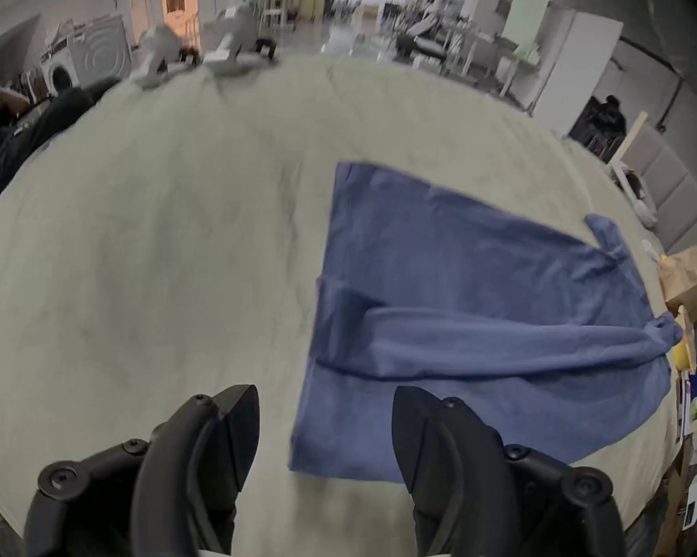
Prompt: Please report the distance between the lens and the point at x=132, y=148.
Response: That's 0.239 m.

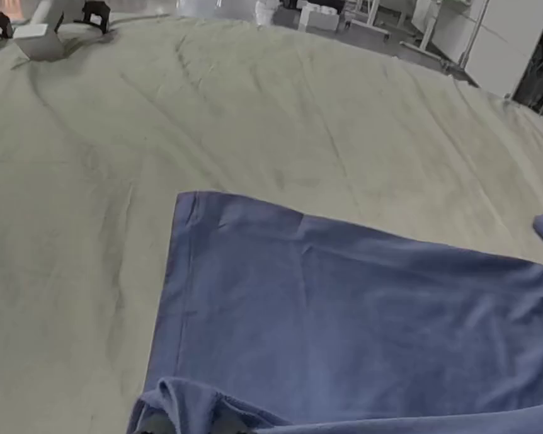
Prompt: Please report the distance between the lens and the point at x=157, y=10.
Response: That's 2.832 m.

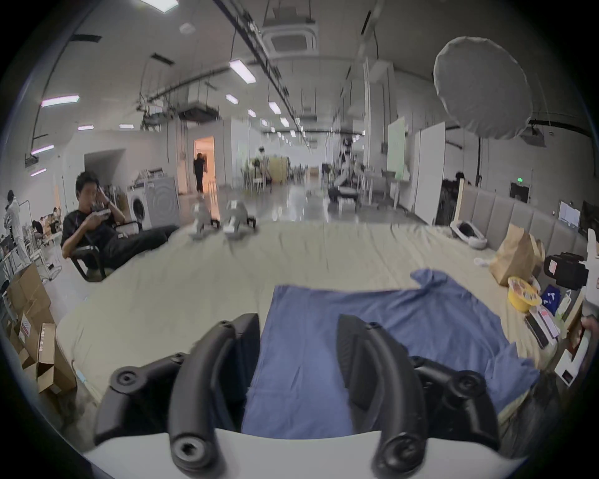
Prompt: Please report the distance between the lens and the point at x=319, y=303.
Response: That's 0.433 m.

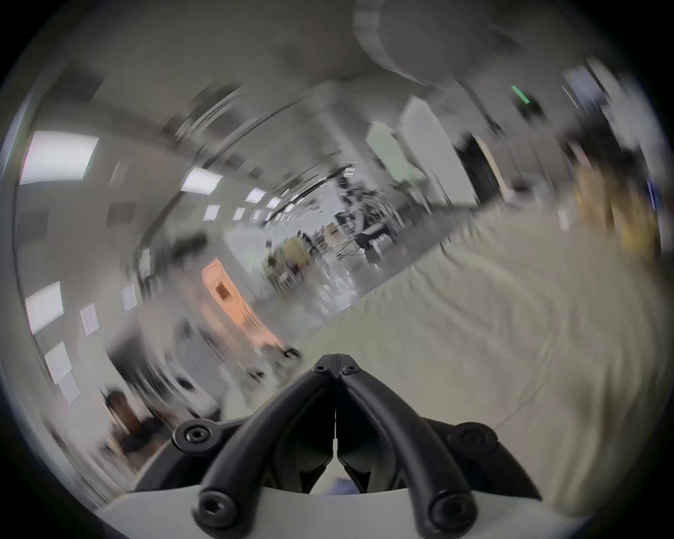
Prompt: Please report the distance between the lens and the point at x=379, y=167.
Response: That's 5.123 m.

